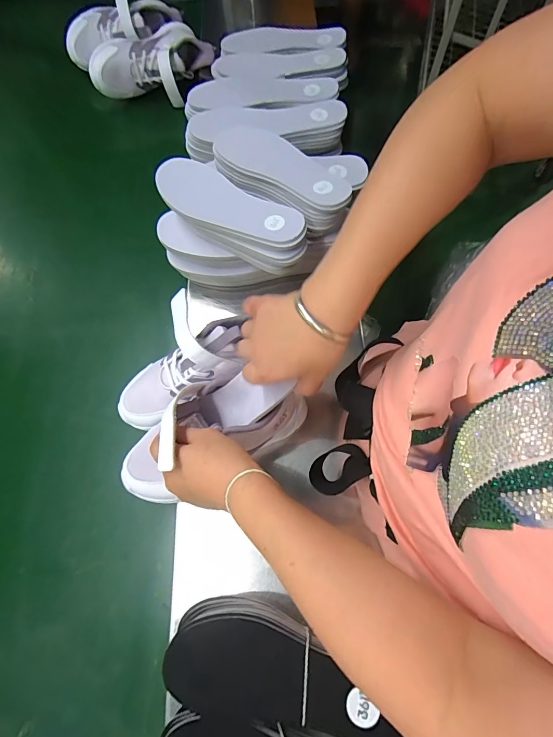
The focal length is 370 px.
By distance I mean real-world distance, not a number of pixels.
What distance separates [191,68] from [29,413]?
0.679m

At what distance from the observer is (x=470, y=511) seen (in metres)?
0.170

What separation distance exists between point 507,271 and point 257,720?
15.42 inches

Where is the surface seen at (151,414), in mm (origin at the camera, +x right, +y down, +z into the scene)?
(-140, 51, 418)

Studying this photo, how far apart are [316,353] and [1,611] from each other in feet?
1.484

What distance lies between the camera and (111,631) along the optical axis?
0.402 metres

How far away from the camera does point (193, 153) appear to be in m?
0.584

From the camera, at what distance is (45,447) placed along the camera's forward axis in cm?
48.4

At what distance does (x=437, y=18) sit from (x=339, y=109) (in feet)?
6.155

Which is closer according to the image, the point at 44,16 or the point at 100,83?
the point at 100,83

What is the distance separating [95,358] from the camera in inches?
20.81

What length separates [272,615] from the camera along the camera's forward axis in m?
0.347

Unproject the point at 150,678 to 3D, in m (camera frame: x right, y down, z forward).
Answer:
(-0.130, 0.319, 0.384)

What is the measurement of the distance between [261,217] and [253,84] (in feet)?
1.162

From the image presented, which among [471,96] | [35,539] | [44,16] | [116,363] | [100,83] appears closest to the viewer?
[471,96]

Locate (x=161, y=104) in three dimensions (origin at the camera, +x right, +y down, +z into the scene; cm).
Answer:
(-23.1, -53.1, 74.9)

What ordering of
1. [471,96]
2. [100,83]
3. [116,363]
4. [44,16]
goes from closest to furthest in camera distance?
[471,96] → [116,363] → [100,83] → [44,16]

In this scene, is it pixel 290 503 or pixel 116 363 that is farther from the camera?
pixel 116 363

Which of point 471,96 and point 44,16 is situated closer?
point 471,96

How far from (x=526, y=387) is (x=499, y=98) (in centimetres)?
18.6

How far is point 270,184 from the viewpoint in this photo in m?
0.461

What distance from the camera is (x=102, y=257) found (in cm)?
60.7

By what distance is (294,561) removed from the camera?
25.5cm
